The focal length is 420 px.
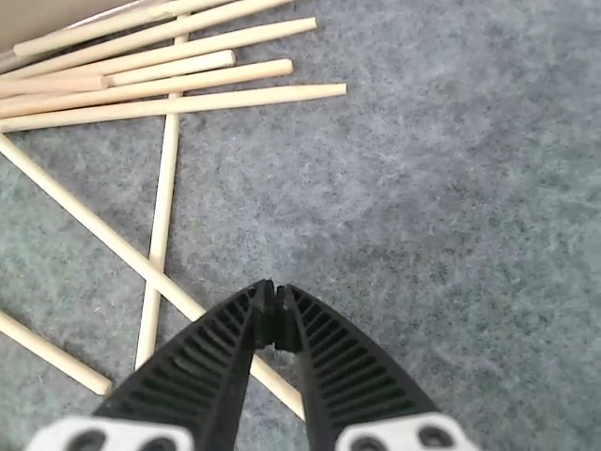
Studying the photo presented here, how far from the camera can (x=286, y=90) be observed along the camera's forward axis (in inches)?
6.53

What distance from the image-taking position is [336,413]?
0.082m

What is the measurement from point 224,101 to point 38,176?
0.257ft

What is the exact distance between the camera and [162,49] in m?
0.177

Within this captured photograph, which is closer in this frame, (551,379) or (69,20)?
(551,379)

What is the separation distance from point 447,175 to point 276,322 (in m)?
0.080

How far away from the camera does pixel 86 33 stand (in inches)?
7.13

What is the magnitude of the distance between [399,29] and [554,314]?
0.118 meters

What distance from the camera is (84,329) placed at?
0.522ft

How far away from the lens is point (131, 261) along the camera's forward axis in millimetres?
156

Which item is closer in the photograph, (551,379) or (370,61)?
(551,379)

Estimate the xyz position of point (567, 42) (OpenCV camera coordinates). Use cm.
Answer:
(9.5, -6.7, 15.6)

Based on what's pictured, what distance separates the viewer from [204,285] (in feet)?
0.513

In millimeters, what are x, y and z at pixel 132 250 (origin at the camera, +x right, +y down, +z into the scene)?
(-66, 9, 157)

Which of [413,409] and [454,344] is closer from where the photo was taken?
[413,409]

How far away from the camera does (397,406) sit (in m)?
0.083

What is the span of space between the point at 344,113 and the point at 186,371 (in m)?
0.111

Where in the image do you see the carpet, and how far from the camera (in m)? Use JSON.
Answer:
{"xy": [452, 187], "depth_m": 0.151}
